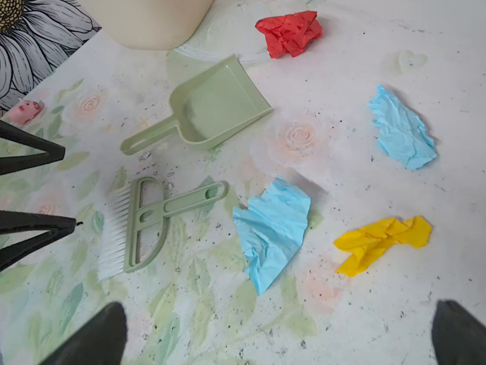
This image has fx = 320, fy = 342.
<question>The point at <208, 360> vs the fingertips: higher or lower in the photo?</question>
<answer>lower</answer>
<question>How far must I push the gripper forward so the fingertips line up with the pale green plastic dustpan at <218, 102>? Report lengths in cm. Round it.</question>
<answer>35</answer>
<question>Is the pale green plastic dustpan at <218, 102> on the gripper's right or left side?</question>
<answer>left</answer>
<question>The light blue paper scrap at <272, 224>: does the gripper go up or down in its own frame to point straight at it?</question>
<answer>down</answer>
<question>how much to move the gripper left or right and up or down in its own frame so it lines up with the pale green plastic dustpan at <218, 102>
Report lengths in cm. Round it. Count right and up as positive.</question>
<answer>[-8, -7]</answer>
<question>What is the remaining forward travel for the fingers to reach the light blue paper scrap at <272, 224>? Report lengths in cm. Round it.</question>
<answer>19</answer>
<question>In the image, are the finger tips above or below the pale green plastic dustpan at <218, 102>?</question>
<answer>below</answer>
